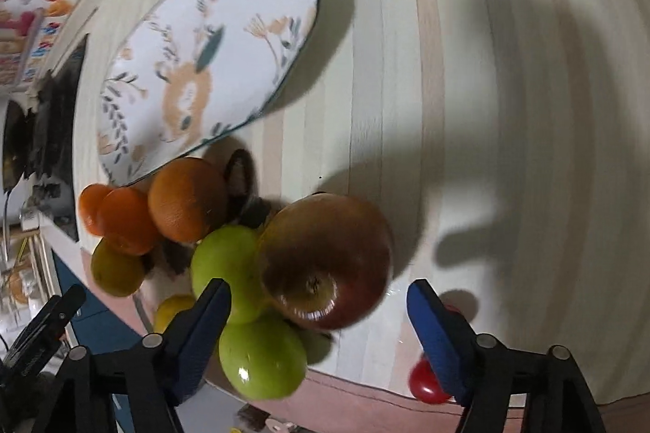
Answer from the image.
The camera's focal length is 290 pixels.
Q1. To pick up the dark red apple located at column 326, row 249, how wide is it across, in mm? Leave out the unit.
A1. 56

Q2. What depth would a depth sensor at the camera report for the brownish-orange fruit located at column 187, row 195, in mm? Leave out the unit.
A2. 152

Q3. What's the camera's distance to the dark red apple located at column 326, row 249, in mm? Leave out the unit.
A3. 105

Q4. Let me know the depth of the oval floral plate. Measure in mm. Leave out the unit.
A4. 184

